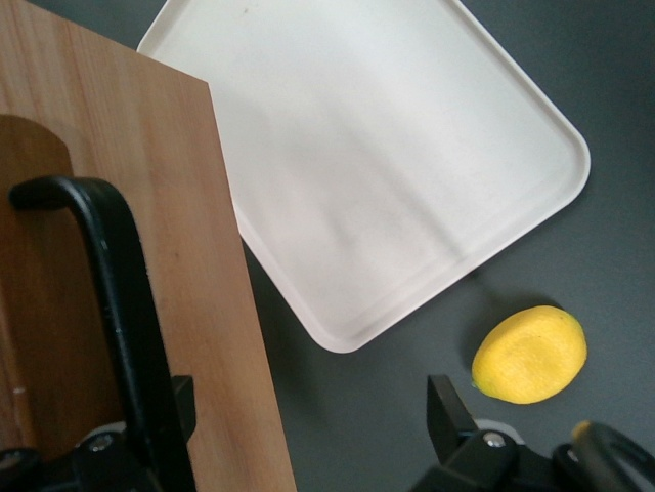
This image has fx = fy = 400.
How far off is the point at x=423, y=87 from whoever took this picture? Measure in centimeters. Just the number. 31.1
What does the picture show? A yellow lemon and a white tray with rounded corners rest on a dark grey surface, with a wooden board or panel on the left and black gripper parts in the foreground.
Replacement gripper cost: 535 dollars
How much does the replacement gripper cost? 535 dollars
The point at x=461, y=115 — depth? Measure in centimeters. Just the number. 30.3
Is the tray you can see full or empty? It looks empty.
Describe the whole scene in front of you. You are looking down at a dark grey surface that holds an empty white tray and a yellow lemon. A flat piece of light brown wood covers the left side of the view. Black gripper parts reach in from the bottom and the left.
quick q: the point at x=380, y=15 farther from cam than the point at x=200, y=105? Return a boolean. true
